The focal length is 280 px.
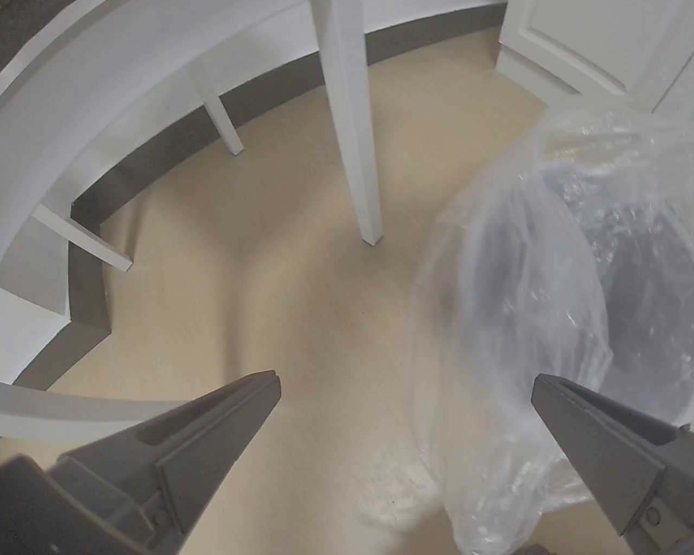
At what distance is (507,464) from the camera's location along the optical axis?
0.958ft

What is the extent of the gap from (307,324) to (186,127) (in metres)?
0.49

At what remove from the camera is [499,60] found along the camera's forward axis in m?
0.51

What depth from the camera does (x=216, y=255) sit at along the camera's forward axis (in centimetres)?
47.8

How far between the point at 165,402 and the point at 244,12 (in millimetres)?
361

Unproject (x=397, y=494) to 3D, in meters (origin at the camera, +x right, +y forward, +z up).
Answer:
(0.053, 0.318, -0.287)

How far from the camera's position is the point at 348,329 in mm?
402

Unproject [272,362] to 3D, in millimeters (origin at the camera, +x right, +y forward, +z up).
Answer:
(-109, 404, -123)

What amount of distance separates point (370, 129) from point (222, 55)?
48.8 centimetres

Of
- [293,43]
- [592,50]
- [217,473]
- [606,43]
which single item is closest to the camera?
[217,473]

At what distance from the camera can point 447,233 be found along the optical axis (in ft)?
1.38

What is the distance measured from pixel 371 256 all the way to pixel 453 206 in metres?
0.16

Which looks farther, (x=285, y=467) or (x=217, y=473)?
(x=285, y=467)

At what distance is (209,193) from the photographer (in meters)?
0.53

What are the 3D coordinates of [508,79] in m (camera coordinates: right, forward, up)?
(0.395, 0.523, 0.502)

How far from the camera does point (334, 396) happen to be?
37.5cm

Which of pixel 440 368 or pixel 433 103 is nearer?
pixel 440 368

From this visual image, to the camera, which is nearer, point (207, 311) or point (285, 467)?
point (285, 467)

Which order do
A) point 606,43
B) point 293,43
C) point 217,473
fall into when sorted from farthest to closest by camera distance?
point 293,43 → point 606,43 → point 217,473

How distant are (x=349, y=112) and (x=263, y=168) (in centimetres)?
37.0

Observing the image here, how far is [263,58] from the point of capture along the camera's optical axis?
1.654ft

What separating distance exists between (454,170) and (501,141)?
0.453 ft

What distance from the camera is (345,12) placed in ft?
0.43
